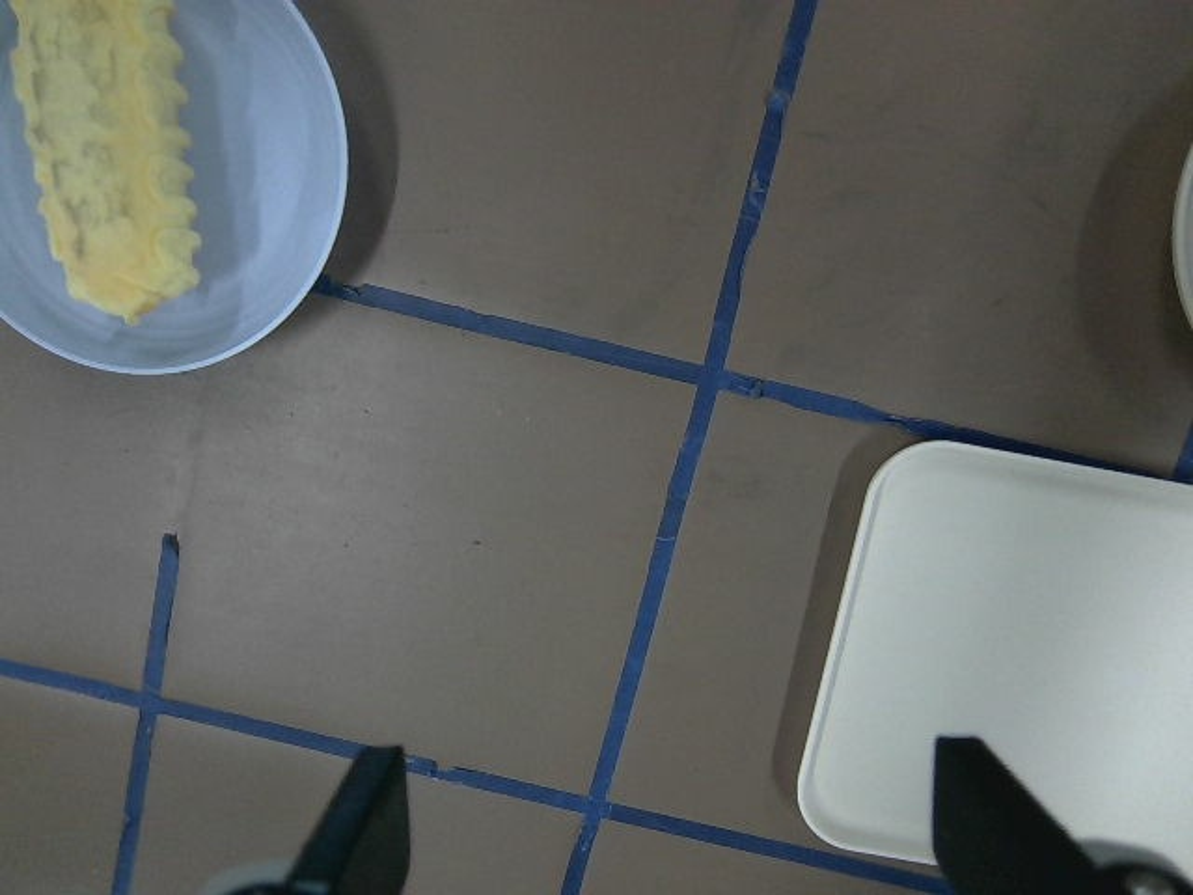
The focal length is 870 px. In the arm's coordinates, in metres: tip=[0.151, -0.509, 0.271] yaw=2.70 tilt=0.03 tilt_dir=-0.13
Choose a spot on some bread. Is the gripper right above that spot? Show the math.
Bread: pixel (101, 151)
Where the gripper would land: (641, 496)
Offset right in the image ≈ -0.225 m
Offset up in the image ≈ 0.162 m
Image right, in the arm's axes = (cos(yaw), sin(yaw)) = (cos(2.70), sin(2.70)) = (-0.904, 0.427)
Image up, in the arm's axes = (-sin(yaw), cos(yaw)) = (-0.427, -0.904)
Move = offset right × image right + offset up × image up = -0.225 × (-0.904, 0.427) + 0.162 × (-0.427, -0.904) = (0.134, -0.243) m
New position = tip + move = (0.151, -0.509) + (0.134, -0.243) = (0.285, -0.752) m
Length of the move = √(0.134² + (-0.243)²) = 0.277 m
Lined up (within 0.02 m)? 0.277 ≥ 0.02, so no
